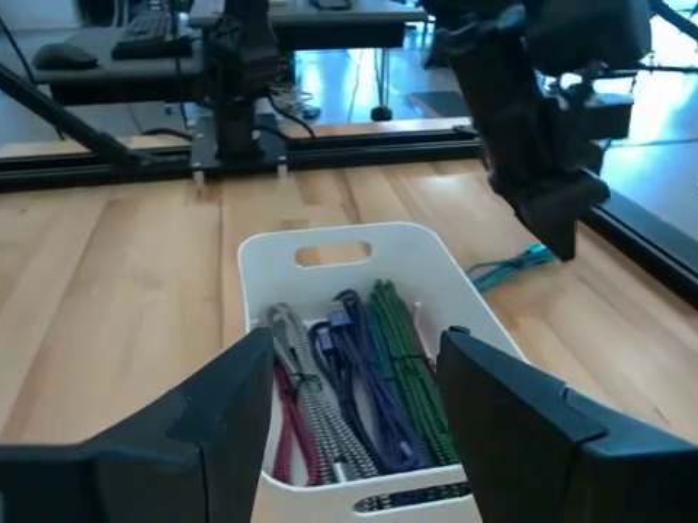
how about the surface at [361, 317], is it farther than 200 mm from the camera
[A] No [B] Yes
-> B
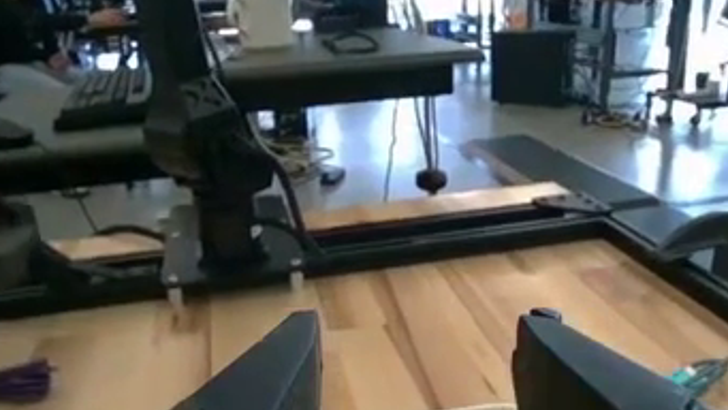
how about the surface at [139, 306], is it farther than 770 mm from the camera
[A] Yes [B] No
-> B
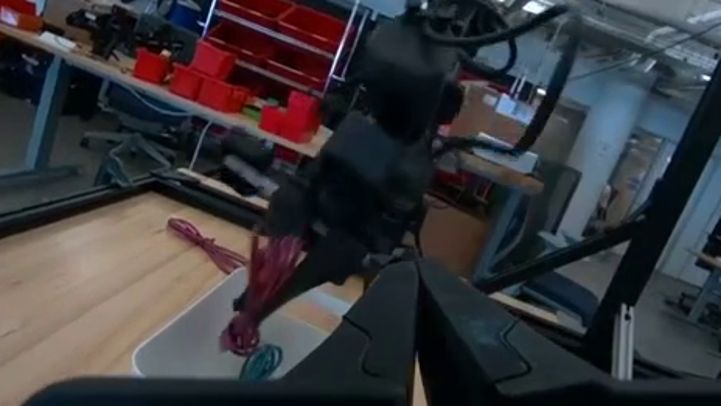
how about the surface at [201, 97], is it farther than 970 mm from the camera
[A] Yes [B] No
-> A
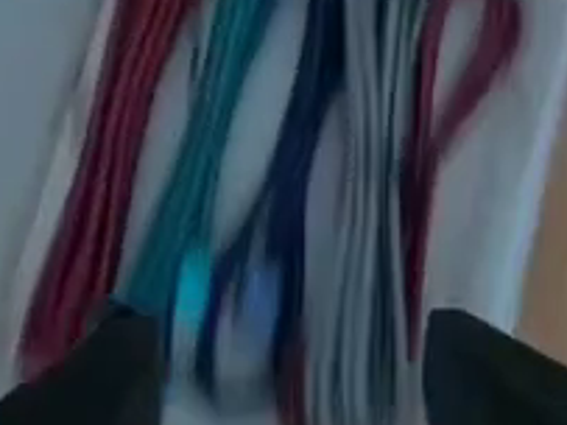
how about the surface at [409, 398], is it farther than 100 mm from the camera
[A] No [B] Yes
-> B
